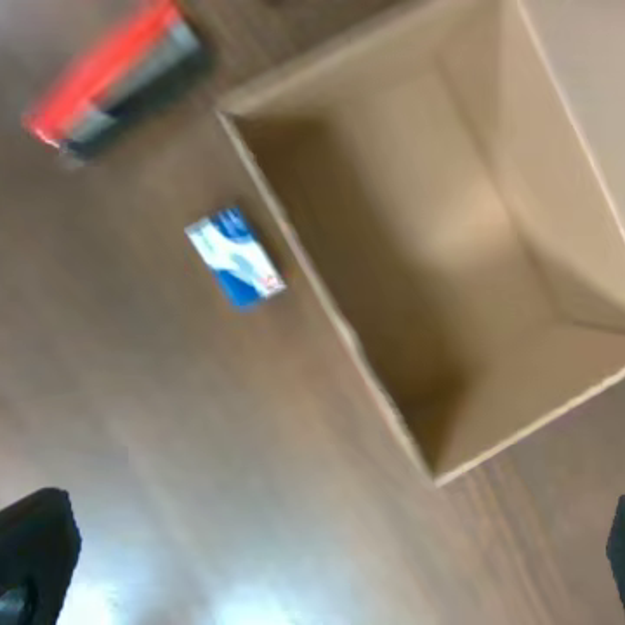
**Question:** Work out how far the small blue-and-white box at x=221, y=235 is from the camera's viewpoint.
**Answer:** About 32.0 cm

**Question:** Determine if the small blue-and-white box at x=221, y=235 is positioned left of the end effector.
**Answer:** Yes

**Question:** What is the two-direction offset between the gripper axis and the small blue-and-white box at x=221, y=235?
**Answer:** Left: 7.2 cm; down: 2.3 cm

